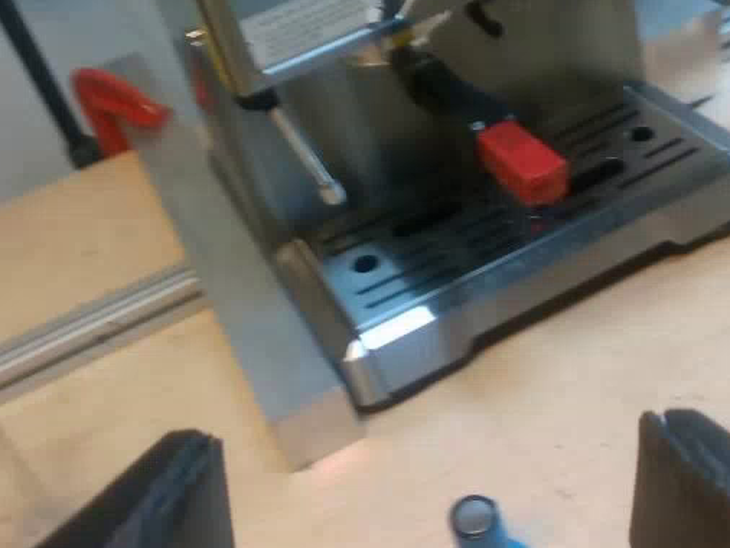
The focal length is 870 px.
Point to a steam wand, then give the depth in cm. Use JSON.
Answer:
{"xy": [309, 157], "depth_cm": 58.3}

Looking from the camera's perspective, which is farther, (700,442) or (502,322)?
(502,322)

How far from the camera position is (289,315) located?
1.872ft

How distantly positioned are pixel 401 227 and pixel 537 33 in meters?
0.165

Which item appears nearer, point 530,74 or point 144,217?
point 530,74

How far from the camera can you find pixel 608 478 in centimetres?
48.6

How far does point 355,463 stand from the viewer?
533 millimetres

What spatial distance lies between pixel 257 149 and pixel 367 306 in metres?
0.129

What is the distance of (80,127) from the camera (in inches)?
39.85

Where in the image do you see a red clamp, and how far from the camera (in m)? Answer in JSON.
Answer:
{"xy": [116, 100], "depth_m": 0.820}

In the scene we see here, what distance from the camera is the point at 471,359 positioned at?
1.877ft

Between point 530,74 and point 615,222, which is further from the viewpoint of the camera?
point 530,74

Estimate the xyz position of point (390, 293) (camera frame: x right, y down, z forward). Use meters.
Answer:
(0.016, 0.012, 0.553)

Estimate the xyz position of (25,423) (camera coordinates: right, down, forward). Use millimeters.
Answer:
(-238, 105, 628)

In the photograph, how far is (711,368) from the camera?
20.58 inches

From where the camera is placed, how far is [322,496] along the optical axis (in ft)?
1.710

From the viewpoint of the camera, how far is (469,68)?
0.603 m

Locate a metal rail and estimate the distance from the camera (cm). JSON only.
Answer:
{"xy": [61, 330], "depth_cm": 65.7}

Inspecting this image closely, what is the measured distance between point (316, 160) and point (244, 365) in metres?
0.145

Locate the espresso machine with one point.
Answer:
[407,93]
